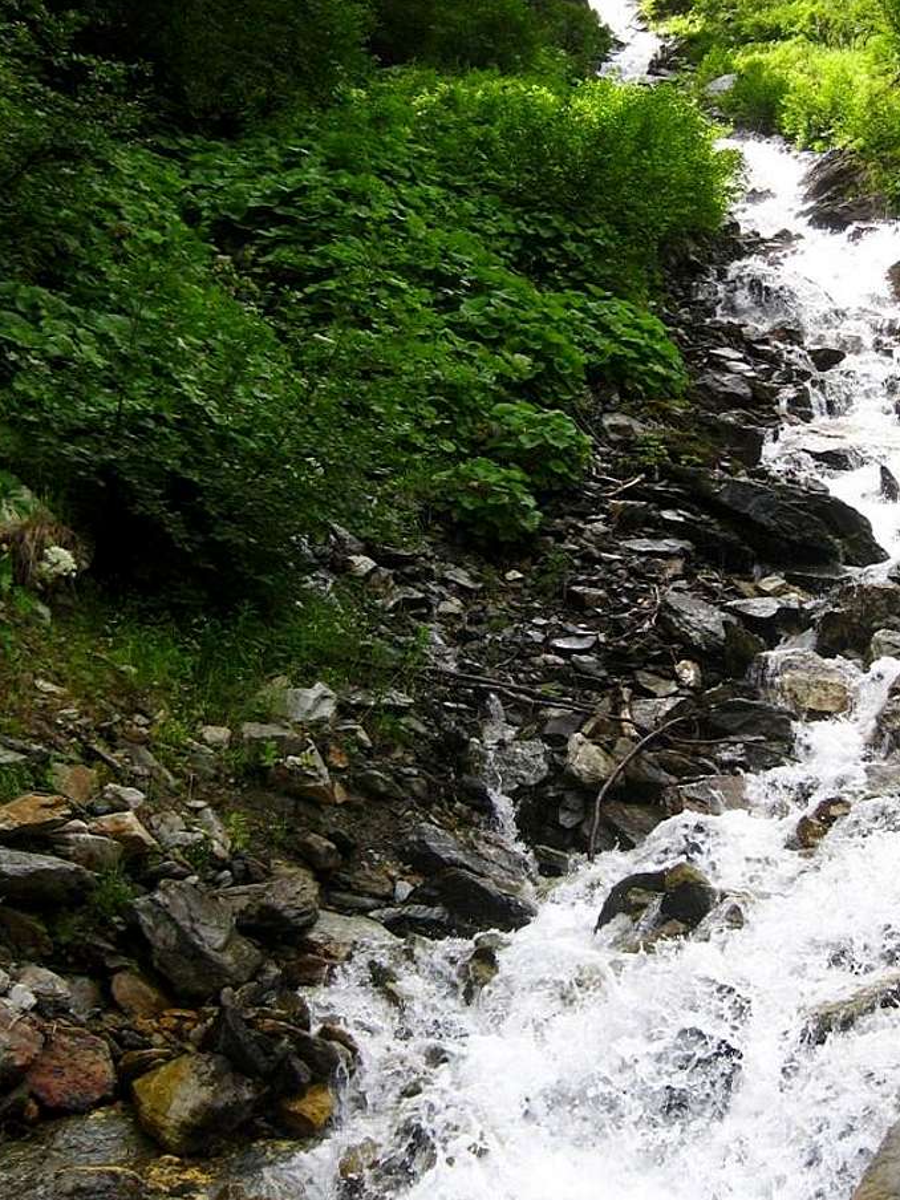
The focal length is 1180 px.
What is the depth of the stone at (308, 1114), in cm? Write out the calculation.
Edge pixels: (279, 1111), (338, 1111)
Actual size ≈ 24.1 cm
Size in pixels = 338 - 279 = 59 px
Distance from the camera = focal length · actual size / size in pixels = 1180 · 24.1 / 59 = 482.0 cm
